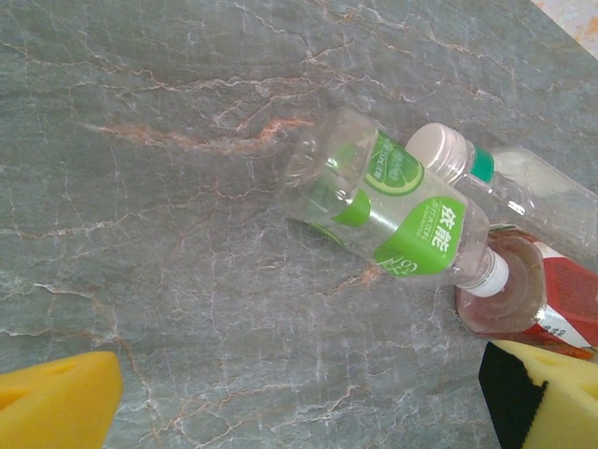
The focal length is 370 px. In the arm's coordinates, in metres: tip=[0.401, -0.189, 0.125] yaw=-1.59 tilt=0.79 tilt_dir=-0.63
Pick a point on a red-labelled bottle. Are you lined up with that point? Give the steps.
Red-labelled bottle: at (522, 299)
Where the gripper would land if lowered vertically: (193, 326)
Gap right in the image ≈ 0.191 m
Gap up in the image ≈ 0.009 m
Image right, in the arm's axes = (cos(yaw), sin(yaw)) = (cos(-1.59), sin(-1.59)) = (-0.019, -1.000)
Image up, in the arm's axes = (-sin(yaw), cos(yaw)) = (1.000, -0.019)
Move = gap right * image right + gap up * image up = 0.191 * (-0.019, -1.000) + 0.009 * (1.000, -0.019) = (0.005, -0.191) m
New position = tip + move = (0.401, -0.189) + (0.005, -0.191) = (0.406, -0.380) m
Length of the move = sqrt(0.005^2 + (-0.191)^2) = 0.191 m
Lined up (within 0.02 m)? 0.191 >= 0.02, so no
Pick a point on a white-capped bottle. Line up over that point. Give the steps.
White-capped bottle: at (522, 187)
Where the gripper would land if lowered vertically: (193, 326)
Gap right in the image ≈ 0.202 m
Gap up in the image ≈ 0.083 m
Image right, in the arm's axes = (cos(yaw), sin(yaw)) = (cos(-1.59), sin(-1.59)) = (-0.019, -1.000)
Image up, in the arm's axes = (-sin(yaw), cos(yaw)) = (1.000, -0.019)
Move = gap right * image right + gap up * image up = 0.202 * (-0.019, -1.000) + 0.083 * (1.000, -0.019) = (0.079, -0.204) m
New position = tip + move = (0.401, -0.189) + (0.079, -0.204) = (0.480, -0.393) m
Length of the move = sqrt(0.079^2 + (-0.204)^2) = 0.219 m
Already lined up (within 0.02 m)? 0.219 >= 0.02, so no
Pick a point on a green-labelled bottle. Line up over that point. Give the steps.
Green-labelled bottle: at (384, 211)
Where the gripper would land if lowered vertically: (193, 326)
Gap right in the image ≈ 0.080 m
Gap up in the image ≈ 0.057 m
Image right, in the arm's axes = (cos(yaw), sin(yaw)) = (cos(-1.59), sin(-1.59)) = (-0.019, -1.000)
Image up, in the arm's axes = (-sin(yaw), cos(yaw)) = (1.000, -0.019)
Move = gap right * image right + gap up * image up = 0.080 * (-0.019, -1.000) + 0.057 * (1.000, -0.019) = (0.055, -0.081) m
New position = tip + move = (0.401, -0.189) + (0.055, -0.081) = (0.456, -0.270) m
Length of the move = sqrt(0.055^2 + (-0.081)^2) = 0.098 m
Already lined up (within 0.02 m)? 0.098 >= 0.02, so no
